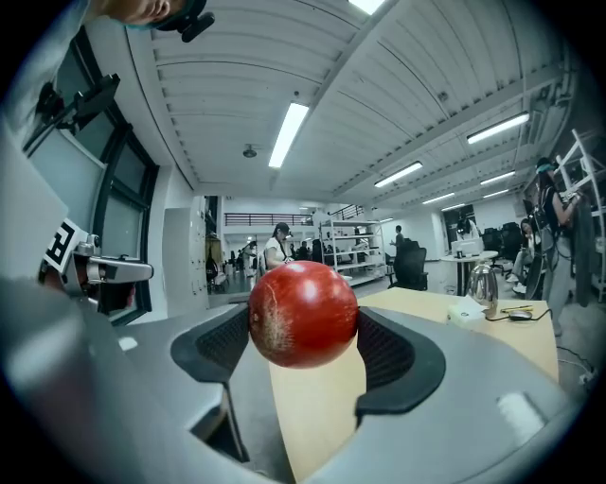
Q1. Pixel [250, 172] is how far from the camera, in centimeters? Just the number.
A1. 281.0

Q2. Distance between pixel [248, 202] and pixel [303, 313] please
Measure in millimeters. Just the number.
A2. 5161

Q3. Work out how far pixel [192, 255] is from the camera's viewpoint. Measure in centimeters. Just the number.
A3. 181.4

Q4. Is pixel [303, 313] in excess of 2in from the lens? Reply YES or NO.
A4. YES

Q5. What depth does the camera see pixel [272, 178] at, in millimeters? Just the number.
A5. 3152

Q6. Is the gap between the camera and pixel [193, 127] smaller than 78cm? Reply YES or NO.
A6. NO

